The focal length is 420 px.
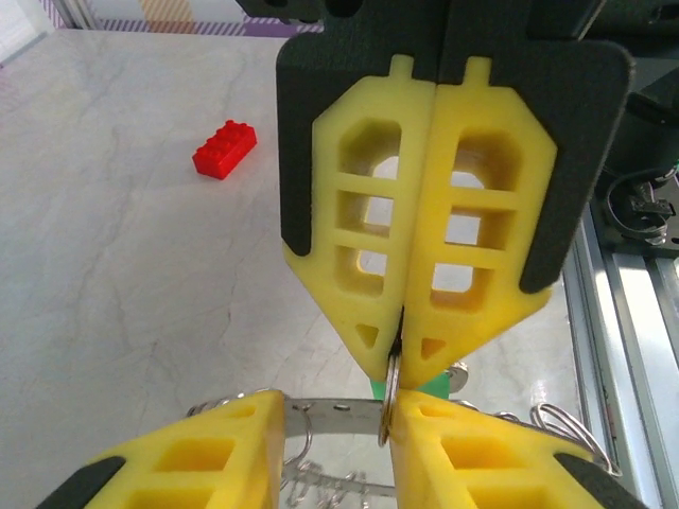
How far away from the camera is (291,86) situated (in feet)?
0.23

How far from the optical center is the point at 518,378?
0.26m

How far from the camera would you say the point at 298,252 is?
0.08 metres

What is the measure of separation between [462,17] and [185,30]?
77.1 cm

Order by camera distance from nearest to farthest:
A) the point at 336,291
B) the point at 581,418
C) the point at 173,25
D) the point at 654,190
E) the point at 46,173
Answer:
the point at 336,291, the point at 581,418, the point at 654,190, the point at 46,173, the point at 173,25

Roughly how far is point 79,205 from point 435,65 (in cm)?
41.3

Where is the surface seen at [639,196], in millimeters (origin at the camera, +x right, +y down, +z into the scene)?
(247, -48, 333)

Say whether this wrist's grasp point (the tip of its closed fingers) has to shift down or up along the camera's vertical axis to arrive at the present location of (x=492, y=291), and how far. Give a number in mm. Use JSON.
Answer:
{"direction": "up", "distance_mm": 29}

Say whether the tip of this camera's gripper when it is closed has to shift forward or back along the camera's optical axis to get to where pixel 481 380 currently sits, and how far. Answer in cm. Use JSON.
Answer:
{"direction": "forward", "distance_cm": 16.9}

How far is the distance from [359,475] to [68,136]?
465 mm

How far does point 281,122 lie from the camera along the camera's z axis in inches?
2.90

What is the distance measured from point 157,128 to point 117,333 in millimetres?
259

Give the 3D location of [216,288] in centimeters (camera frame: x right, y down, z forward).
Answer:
(-8.9, 2.5, 31.8)

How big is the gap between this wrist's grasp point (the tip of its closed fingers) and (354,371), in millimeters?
183

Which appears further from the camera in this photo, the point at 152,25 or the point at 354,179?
the point at 152,25

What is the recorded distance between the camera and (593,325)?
11.11 inches

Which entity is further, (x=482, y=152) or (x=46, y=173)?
(x=46, y=173)

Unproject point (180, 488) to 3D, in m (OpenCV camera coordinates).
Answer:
(-0.022, 0.033, 0.059)

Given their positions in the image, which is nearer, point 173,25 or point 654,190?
point 654,190

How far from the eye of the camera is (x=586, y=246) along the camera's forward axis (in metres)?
0.32

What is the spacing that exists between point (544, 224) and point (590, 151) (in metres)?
0.01

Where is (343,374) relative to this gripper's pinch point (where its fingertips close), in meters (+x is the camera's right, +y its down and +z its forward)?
(0.005, 0.042, 0.177)

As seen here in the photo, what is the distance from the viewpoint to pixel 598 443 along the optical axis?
23.7 cm

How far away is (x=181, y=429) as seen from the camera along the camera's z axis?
0.238ft

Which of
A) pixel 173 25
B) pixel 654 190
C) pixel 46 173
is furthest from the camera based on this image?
pixel 173 25

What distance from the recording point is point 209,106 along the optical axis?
48.4cm

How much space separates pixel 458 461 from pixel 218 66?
1.905ft
